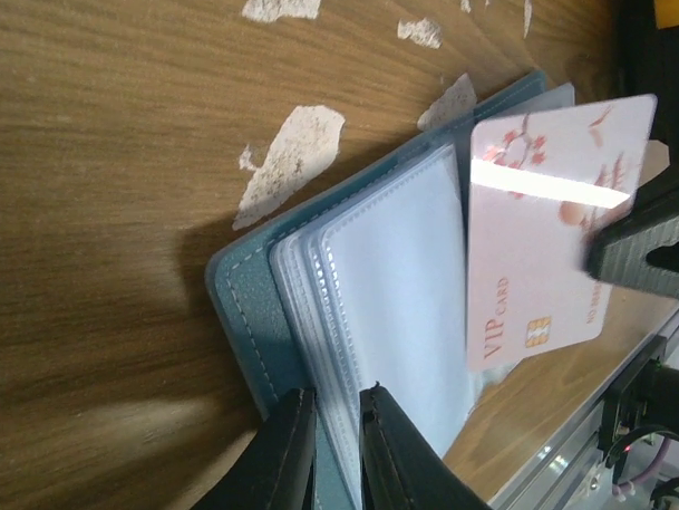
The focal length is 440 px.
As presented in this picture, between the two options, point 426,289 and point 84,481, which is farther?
point 426,289

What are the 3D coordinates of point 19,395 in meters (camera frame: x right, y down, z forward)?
(-0.048, 0.021, 0.065)

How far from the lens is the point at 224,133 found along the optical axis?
83 mm

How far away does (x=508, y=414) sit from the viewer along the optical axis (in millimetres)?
205

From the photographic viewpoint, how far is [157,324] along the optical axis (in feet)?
0.258

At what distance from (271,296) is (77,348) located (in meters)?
0.035

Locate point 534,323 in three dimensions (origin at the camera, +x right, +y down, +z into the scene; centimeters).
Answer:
(6.6, 2.3, 14.8)

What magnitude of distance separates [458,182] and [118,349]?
0.094 meters

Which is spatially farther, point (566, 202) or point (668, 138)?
point (668, 138)

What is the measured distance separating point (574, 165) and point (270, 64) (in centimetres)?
9.0

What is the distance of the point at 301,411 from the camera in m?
0.081

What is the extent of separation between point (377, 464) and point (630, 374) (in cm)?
40.1

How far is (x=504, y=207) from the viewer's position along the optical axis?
0.410 feet

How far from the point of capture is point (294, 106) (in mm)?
93

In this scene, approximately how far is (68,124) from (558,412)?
0.285 m

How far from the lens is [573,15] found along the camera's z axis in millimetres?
192

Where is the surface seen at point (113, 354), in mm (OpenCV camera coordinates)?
(-39, 17, 74)

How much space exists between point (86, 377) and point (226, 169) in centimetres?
4.4

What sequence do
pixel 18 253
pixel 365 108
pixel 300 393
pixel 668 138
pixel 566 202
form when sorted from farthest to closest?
pixel 668 138
pixel 566 202
pixel 365 108
pixel 300 393
pixel 18 253

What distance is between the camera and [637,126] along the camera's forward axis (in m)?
0.124

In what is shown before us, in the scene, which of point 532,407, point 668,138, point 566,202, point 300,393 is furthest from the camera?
point 668,138

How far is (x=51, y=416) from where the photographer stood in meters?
0.068

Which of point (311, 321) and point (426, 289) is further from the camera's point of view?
point (426, 289)
